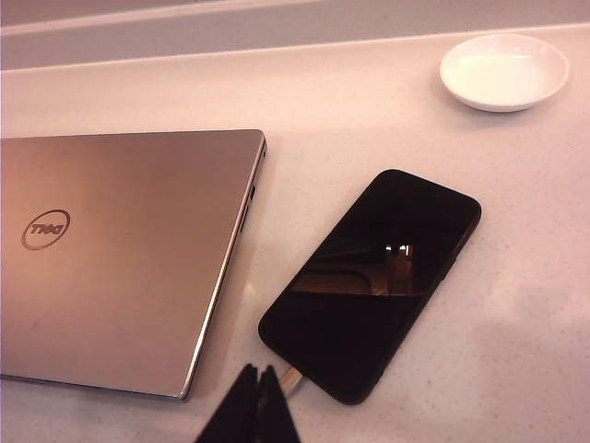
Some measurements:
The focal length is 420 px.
the phone broader than 14 cm
Write 1 for yes and 0 for no.
0
